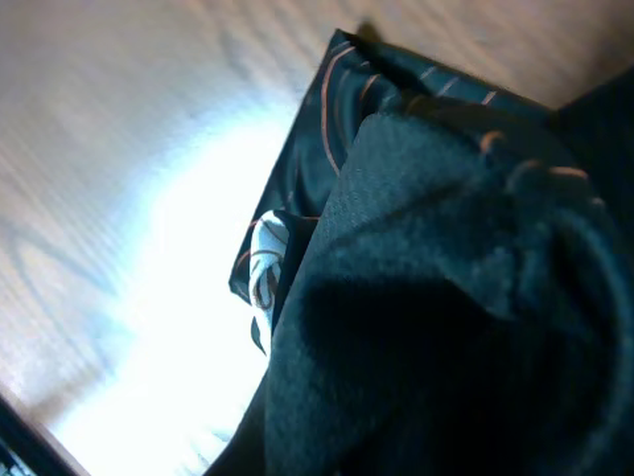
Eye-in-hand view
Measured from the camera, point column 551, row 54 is 18 cm away.
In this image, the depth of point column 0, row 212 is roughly 32 cm.
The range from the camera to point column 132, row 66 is 25 cm.
